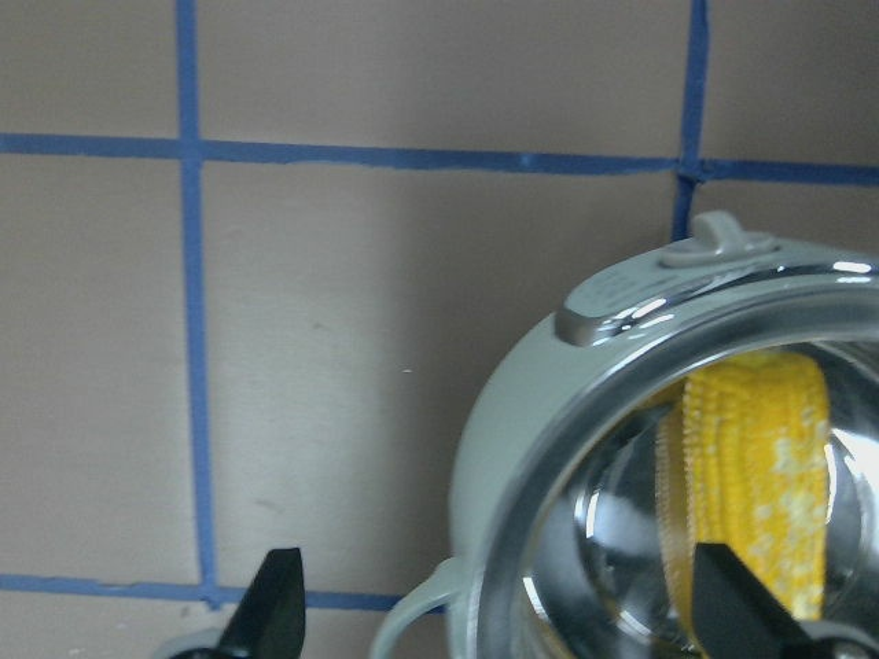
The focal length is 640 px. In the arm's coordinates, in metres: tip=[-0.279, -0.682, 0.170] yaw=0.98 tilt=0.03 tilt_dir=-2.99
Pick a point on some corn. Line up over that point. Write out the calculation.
Corn: at (743, 438)
Spot straight below the gripper: (486, 499)
Offset right in the image ≈ 0.098 m
Offset up in the image ≈ 0.009 m
Image right, in the arm's axes = (cos(yaw), sin(yaw)) = (cos(0.98), sin(0.98)) = (0.557, 0.830)
Image up, in the arm's axes = (-sin(yaw), cos(yaw)) = (-0.830, 0.557)
Move = offset right × image right + offset up × image up = 0.098 × (0.557, 0.830) + 0.009 × (-0.830, 0.557) = (0.047, 0.086) m
Goal = tip + move = (-0.279, -0.682) + (0.047, 0.086) = (-0.232, -0.596) m
Distance to move = √(0.047² + 0.086²) = 0.098 m
Already lined up (within 0.02 m)? 0.098 ≥ 0.02, so no
